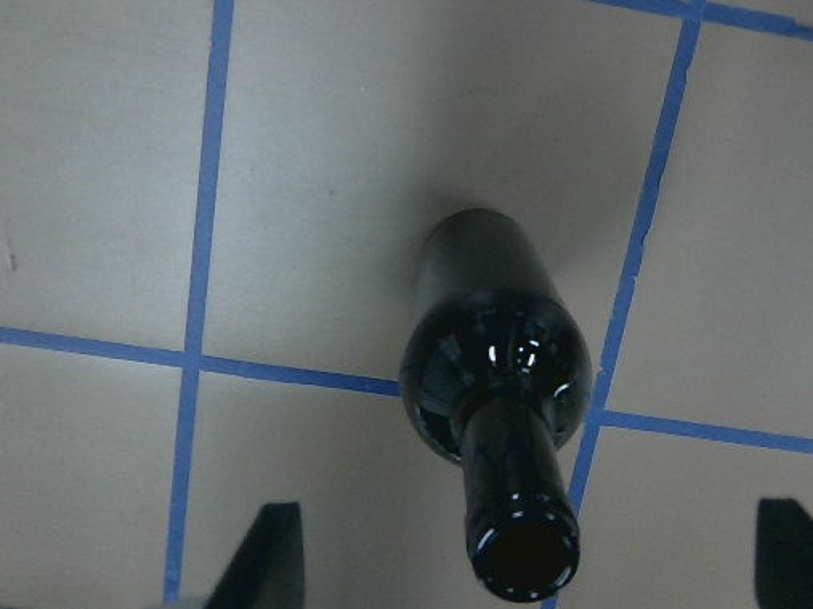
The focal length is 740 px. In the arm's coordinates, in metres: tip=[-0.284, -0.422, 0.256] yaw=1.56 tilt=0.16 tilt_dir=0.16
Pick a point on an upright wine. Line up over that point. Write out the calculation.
Upright wine: at (504, 345)
Spot straight below the gripper: (494, 345)
Gap right in the image ≈ 0.004 m
Gap up in the image ≈ -0.001 m
Image right, in the arm's axes = (cos(yaw), sin(yaw)) = (cos(1.56), sin(1.56)) = (0.011, 1.000)
Image up, in the arm's axes = (-sin(yaw), cos(yaw)) = (-1.000, 0.011)
Move = gap right · image right + gap up · image up = 0.004 · (0.011, 1.000) + (-0.001) · (-1.000, 0.011) = (0.001, 0.004) m
Target = tip + move = (-0.284, -0.422) + (0.001, 0.004) = (-0.283, -0.418) m
Distance to move = √(0.001² + 0.004²) = 0.004 m
Already lined up (within 0.02 m)? 0.004 < 0.02, so yes
